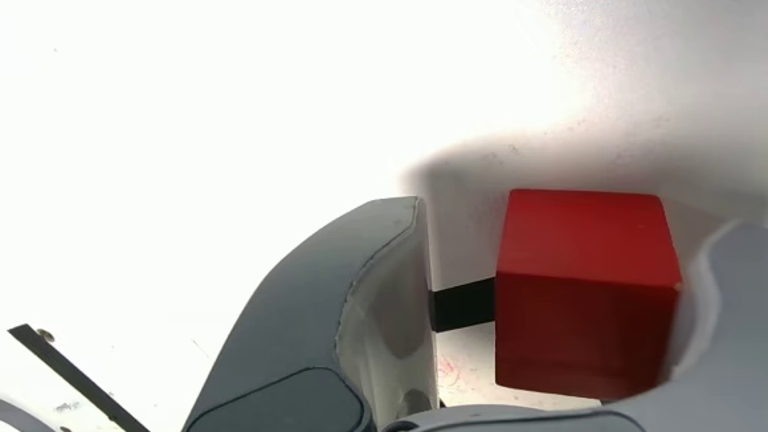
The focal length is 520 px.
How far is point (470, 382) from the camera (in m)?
0.203
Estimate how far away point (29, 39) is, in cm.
15.8
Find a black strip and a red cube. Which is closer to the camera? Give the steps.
Black strip: pixel (466, 305), depth ~ 18.0 cm
Red cube: pixel (589, 278), depth ~ 11.0 cm
Comparison: 11.0 < 18.0
Answer: red cube
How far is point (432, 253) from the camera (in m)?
0.170
